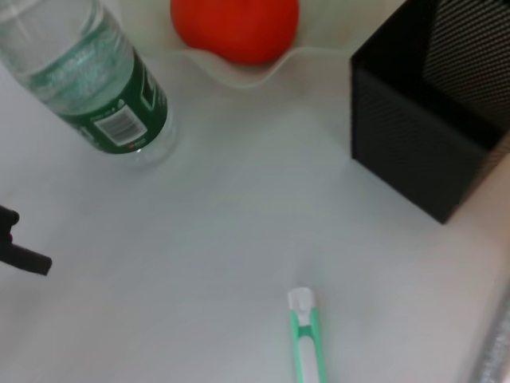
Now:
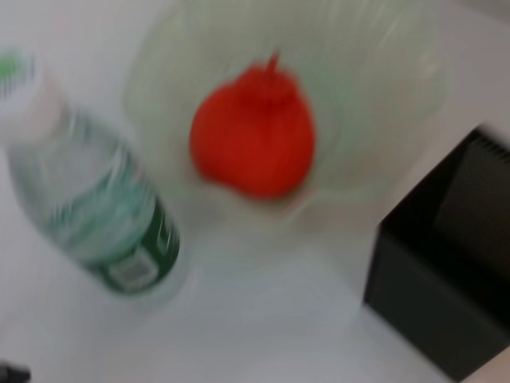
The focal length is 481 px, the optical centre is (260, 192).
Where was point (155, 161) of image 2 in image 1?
[138, 27]
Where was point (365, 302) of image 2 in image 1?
[353, 157]
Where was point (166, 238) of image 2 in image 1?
[151, 97]
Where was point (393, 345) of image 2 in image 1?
[377, 196]
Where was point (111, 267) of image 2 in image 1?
[96, 123]
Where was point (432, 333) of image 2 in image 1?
[410, 174]
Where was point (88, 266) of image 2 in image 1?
[74, 124]
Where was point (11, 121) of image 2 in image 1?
out of view
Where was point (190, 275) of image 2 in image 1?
[182, 143]
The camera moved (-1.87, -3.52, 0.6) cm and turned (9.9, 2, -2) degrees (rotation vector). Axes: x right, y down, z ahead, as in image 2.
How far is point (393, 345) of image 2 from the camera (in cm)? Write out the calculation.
In image 1: (377, 196)
Lens distortion: small
With the camera's turn undone = (377, 196) rotated by (-9.9, -2, 2) degrees = (360, 284)
Shift in y = 284 - 345 = -61 px
Pixels from centre = 284 - 192 = 92 px
Depth = (focal length * move down - pixels from centre * move ahead) / shift = (481 * (-3.52) - 92 * 0.6) / (-61) = (-1693.12 - 55.2) / (-61) = -1748.32 / (-61) = 28.7 cm
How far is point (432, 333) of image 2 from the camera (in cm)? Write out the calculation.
In image 1: (410, 174)
Lens distortion: small
With the camera's turn undone = (410, 174) rotated by (-9.9, -2, 2) degrees = (392, 262)
Shift in y = 262 - 333 = -71 px
Pixels from centre = 262 - 192 = 70 px
Depth = (focal length * move down - pixels from centre * move ahead) / shift = (481 * (-3.52) - 70 * 0.6) / (-71) = (-1693.12 - 42) / (-71) = -1735.12 / (-71) = 24.4 cm
